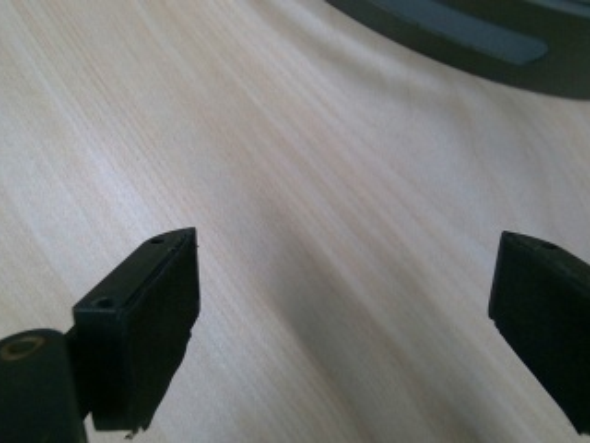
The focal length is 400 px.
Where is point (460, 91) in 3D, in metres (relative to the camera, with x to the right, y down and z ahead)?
(0.058, -0.046, 0.139)

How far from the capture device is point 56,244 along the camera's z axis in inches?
5.73

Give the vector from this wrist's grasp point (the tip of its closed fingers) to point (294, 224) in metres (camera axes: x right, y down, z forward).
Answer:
(-0.012, -0.005, 0.027)

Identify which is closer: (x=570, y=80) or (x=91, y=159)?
(x=570, y=80)

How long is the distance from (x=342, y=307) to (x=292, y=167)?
0.168 feet

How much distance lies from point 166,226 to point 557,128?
5.50 inches

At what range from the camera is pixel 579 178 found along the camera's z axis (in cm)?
13.2

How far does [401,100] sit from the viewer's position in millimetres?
140

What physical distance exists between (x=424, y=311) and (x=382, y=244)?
26 millimetres

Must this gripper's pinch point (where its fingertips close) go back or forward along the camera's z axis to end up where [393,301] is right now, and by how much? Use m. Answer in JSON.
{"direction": "forward", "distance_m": 0.022}

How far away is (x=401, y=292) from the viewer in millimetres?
134

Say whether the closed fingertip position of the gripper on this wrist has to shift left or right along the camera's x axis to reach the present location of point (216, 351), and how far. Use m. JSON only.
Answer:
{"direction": "left", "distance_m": 0.038}

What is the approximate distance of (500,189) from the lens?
134 millimetres

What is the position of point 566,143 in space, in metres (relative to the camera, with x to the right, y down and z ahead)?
(0.093, -0.027, 0.134)

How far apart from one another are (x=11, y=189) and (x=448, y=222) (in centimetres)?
15.7

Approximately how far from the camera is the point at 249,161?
0.143 meters

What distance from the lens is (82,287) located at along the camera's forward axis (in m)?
0.143

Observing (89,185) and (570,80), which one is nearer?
(570,80)

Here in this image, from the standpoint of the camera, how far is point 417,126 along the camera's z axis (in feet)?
0.455

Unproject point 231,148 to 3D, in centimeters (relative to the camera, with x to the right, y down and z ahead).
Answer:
(-2.3, -2.6, 14.4)

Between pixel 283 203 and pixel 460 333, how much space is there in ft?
0.240

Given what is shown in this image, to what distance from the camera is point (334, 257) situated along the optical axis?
137 millimetres

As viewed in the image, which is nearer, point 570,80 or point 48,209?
point 570,80

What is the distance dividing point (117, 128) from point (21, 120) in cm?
3.8

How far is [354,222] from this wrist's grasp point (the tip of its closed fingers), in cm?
2.7
